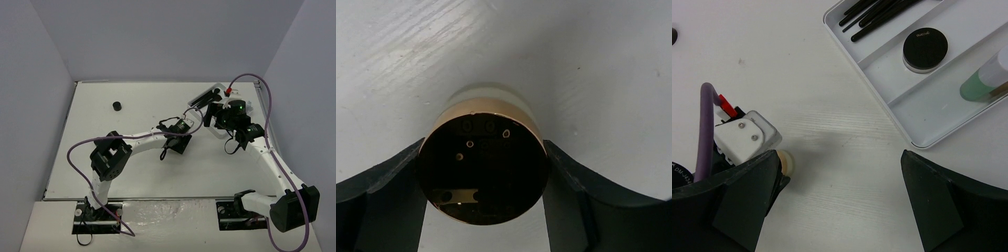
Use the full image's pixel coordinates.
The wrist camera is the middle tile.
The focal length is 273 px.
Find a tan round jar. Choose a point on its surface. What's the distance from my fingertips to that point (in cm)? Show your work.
Where the fingertips would meet: pixel (486, 144), depth ≈ 14.9 cm
Tan round jar: pixel (482, 165), depth ≈ 11.5 cm
Forward = object depth - fingertip depth = 11.5 - 14.9 = -3.4 cm
Right of the fingertips ≈ -0.1 cm
Down from the fingertips ≈ 0.5 cm
Total distance = √(forward² + right² + down²) = √((-3.4)² + (-0.1)² + 0.5²) = 3.4 cm
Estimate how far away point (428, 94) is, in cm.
14.6
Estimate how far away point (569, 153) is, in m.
0.158
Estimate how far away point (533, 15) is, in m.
0.132
